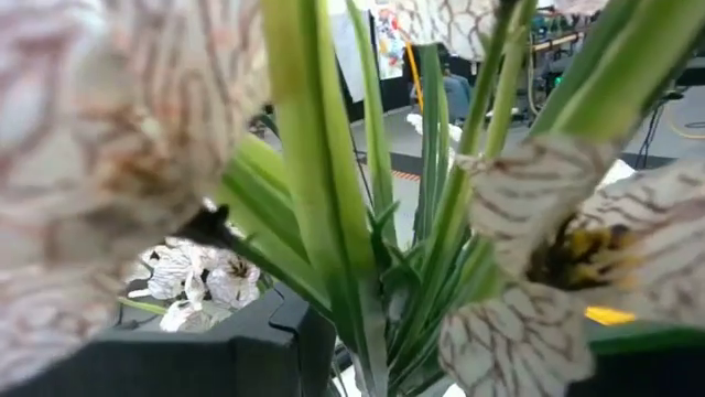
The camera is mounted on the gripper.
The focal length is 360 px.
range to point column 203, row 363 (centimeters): 4
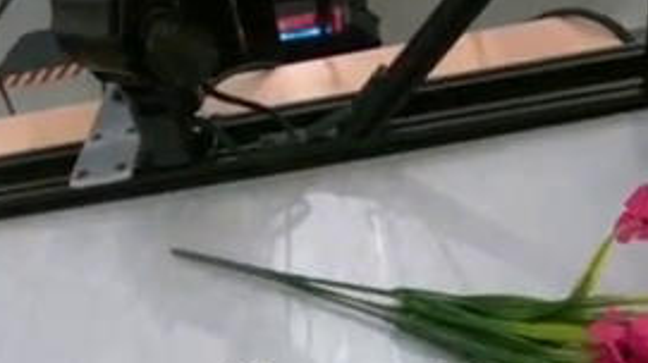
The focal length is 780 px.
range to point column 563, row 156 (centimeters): 55
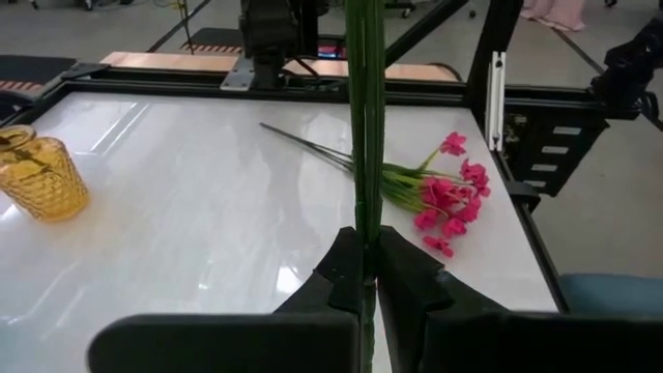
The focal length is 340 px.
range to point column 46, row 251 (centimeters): 37
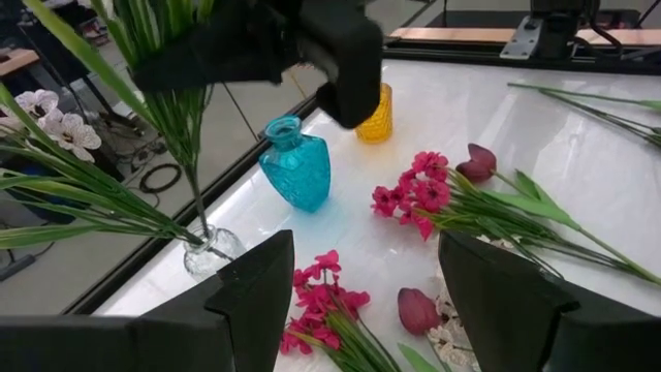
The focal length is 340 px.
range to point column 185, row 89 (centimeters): 19
